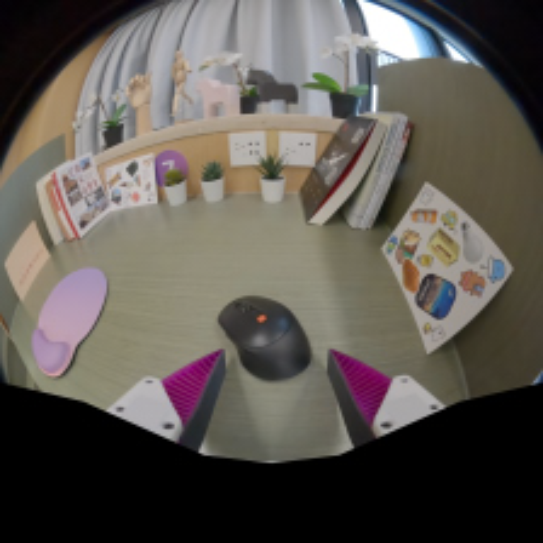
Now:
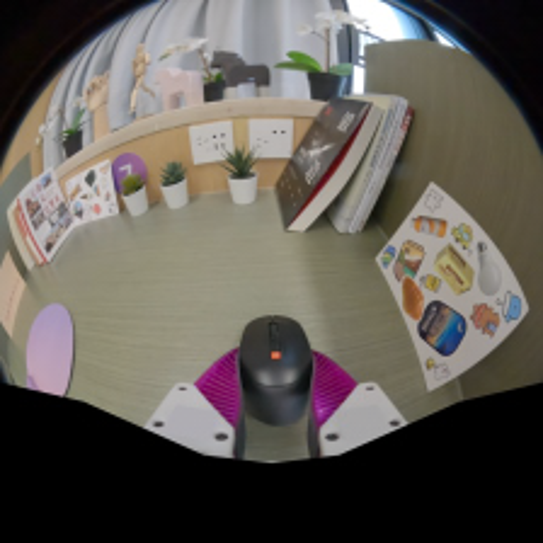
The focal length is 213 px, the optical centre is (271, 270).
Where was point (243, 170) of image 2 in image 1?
[273, 174]
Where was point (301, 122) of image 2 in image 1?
[324, 136]
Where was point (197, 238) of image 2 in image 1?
[232, 224]
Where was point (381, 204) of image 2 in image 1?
[389, 207]
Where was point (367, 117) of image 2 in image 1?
[373, 131]
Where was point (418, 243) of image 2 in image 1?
[415, 231]
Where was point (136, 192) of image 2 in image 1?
[177, 185]
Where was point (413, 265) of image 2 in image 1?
[411, 249]
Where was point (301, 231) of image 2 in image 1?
[320, 224]
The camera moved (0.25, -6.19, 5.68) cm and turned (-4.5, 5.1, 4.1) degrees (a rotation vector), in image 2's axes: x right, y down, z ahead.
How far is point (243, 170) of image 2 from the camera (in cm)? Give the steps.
Same point in image 1: (273, 174)
Lens distortion: too large to triangulate
Estimated depth ≈ 37.8 cm
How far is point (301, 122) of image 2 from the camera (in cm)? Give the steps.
Same point in image 1: (324, 136)
Lens distortion: too large to triangulate
Estimated depth ≈ 35.1 cm
